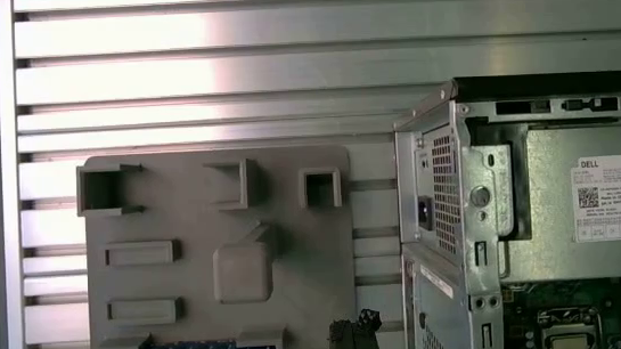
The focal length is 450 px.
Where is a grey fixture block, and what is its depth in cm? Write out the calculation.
Position in the image: (215, 272)
Edges: (213, 264), (271, 264)
Span in pixels = 271 - 213 = 58 px
Actual span ≈ 3.0 cm
Depth = focal length * actual span / span in pixels = 450 * 3.0 / 58 = 23.3 cm
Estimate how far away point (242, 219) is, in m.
0.37
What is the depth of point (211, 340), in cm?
36.7
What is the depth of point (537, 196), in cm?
22.4
